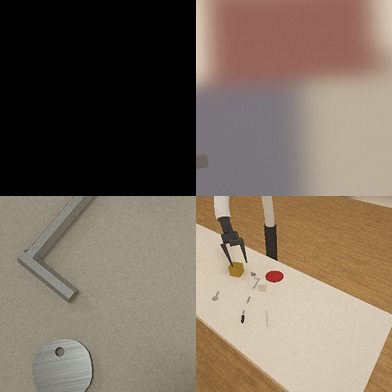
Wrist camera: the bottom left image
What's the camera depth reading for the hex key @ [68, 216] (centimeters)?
18.9 cm.
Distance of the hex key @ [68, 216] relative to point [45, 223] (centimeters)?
1.3 cm.
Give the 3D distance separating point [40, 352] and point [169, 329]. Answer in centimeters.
5.5 cm.
